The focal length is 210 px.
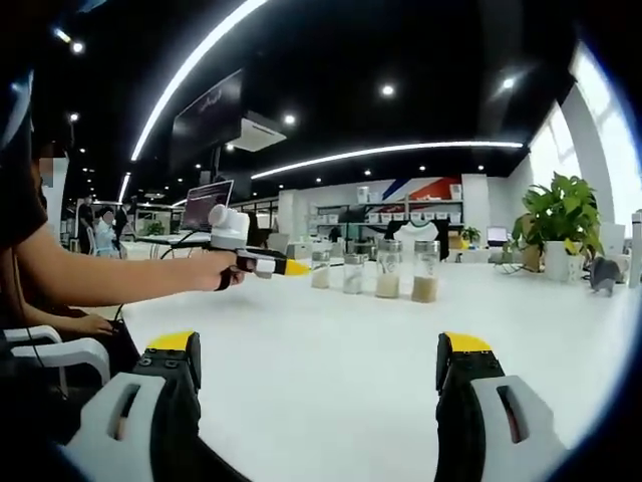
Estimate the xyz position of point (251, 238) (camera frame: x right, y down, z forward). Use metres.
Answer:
(-0.811, -0.029, 2.451)

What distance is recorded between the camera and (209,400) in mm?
111

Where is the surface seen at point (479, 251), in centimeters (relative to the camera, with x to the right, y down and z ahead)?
(210.9, 14.0, 219.1)

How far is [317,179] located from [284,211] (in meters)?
1.321

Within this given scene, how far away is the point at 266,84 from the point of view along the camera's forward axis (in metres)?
2.273

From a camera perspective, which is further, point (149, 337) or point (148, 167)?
point (148, 167)

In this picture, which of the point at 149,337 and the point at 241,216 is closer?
the point at 149,337

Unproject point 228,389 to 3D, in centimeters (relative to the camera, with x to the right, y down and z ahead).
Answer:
(-7.5, 12.2, 13.1)

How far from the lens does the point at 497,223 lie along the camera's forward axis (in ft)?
11.883

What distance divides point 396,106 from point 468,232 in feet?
7.270

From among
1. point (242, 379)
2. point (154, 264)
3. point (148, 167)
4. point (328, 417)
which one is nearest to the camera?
point (328, 417)

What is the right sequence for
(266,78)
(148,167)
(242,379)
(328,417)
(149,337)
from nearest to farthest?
(328,417) < (242,379) < (149,337) < (266,78) < (148,167)

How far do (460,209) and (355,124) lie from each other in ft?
10.190

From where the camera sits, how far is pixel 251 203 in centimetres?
603.6

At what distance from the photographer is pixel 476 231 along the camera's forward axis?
249.6cm

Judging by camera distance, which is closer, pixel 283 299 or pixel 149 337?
pixel 149 337

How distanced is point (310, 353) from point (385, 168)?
5.783 meters

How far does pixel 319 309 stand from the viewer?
0.353m

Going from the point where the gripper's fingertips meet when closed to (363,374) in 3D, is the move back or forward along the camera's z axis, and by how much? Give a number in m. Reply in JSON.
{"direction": "forward", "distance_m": 0.037}

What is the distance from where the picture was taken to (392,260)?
16.05 inches

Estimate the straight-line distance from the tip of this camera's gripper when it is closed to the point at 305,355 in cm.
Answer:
10.2

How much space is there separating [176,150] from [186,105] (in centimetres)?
255.5

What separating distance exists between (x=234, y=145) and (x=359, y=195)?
3.487 metres

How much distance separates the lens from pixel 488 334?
19.3cm

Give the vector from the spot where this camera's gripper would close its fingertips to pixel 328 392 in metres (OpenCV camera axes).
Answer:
(-0.004, 0.067, 0.013)

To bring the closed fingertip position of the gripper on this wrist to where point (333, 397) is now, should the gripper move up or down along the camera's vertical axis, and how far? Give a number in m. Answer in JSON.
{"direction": "down", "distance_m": 0.067}

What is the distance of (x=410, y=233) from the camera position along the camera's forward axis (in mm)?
1247
